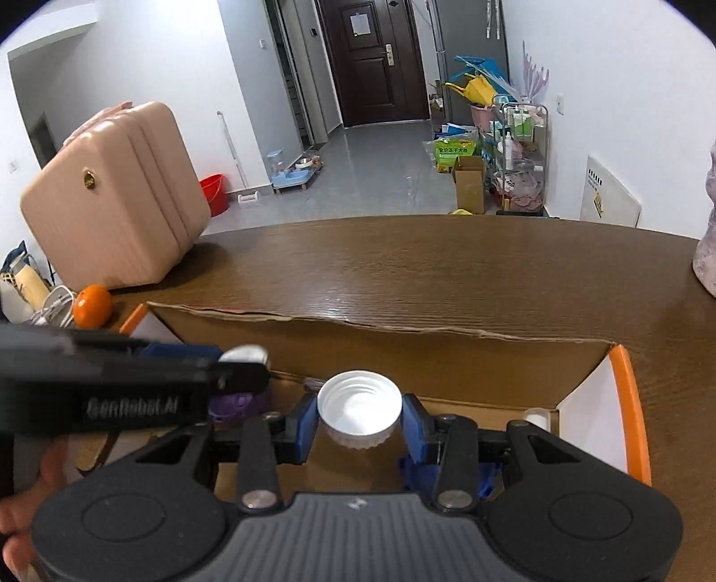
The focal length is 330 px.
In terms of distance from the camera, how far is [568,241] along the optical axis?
30.7cm

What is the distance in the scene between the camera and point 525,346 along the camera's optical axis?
151 millimetres

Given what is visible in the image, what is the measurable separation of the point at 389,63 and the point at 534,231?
4.318 metres

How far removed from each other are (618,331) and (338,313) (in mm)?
245

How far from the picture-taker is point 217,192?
246.3 cm

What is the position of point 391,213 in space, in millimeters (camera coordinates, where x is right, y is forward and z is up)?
(195, 1983, 679)

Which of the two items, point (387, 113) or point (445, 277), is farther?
point (387, 113)

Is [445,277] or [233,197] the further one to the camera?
[233,197]

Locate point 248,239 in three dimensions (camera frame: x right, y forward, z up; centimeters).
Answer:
(-15.3, 42.8, 11.4)

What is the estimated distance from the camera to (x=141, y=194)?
30.7 cm

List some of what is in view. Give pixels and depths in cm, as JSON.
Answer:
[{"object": "wooden table", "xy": [447, 268], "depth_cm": 30.6}, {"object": "cardboard box", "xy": [447, 358], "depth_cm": 17.4}]

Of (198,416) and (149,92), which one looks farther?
(149,92)

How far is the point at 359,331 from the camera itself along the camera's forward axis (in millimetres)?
180

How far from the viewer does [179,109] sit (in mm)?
2025

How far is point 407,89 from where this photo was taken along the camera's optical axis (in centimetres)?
348.4

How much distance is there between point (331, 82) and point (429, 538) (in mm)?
4736

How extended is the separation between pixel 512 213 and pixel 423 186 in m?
0.736

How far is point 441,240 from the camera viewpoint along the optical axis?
1.118ft
